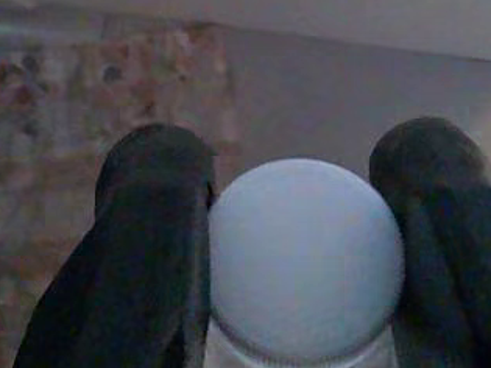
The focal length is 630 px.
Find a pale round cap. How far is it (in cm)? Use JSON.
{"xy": [304, 239], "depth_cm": 8.0}
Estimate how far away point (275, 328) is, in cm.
7.6
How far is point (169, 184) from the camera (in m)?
0.078
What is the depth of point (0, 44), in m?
0.759
